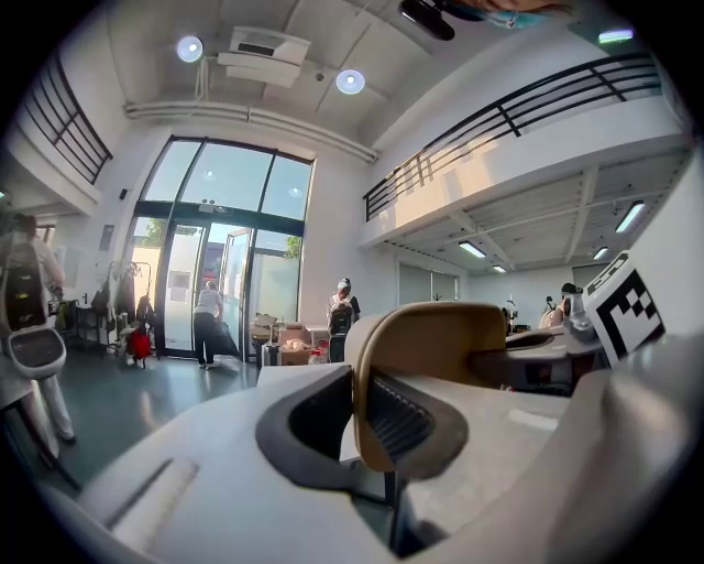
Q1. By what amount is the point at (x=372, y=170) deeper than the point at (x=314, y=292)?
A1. approximately 0.66 metres

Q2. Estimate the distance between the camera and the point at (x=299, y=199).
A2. approximately 3.05 metres

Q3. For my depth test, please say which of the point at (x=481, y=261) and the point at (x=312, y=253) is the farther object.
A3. the point at (x=481, y=261)

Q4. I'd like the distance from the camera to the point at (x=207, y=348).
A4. approximately 2.06 metres

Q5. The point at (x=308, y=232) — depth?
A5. approximately 2.88 metres

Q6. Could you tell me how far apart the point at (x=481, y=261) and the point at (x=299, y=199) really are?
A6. approximately 5.18 metres

